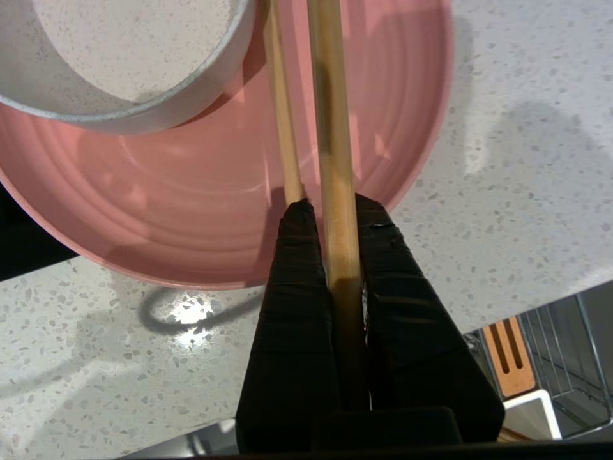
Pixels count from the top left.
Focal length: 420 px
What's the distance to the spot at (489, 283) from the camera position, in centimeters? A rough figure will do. 19
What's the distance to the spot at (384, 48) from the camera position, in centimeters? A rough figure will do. 19
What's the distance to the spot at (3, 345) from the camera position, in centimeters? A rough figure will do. 19
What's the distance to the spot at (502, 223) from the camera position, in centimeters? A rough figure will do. 19
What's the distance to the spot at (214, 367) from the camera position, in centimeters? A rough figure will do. 19
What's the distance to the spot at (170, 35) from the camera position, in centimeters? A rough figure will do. 19
